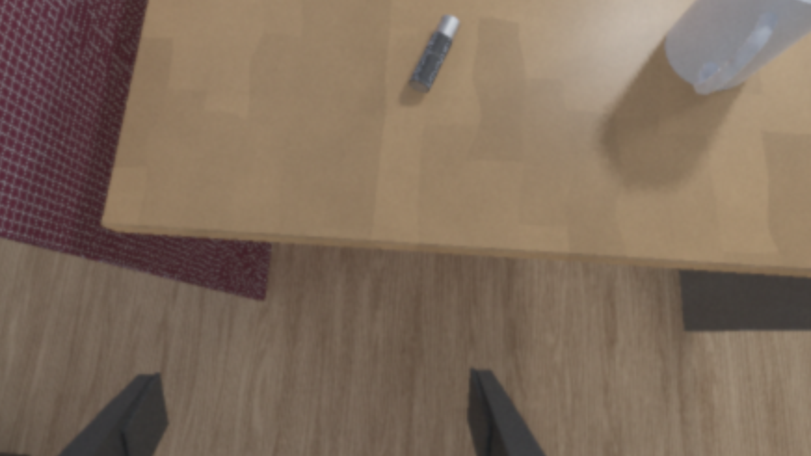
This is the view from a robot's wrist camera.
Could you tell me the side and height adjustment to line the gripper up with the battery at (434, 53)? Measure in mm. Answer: 67 to the right, then 62 up
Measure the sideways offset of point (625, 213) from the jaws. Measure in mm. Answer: 210 to the right
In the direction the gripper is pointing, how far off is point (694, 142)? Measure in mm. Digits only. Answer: 292
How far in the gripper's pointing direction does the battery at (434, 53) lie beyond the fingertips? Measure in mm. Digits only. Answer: 326
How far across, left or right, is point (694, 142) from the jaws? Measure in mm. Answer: 270 to the right
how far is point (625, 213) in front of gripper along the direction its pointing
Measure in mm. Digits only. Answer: 264
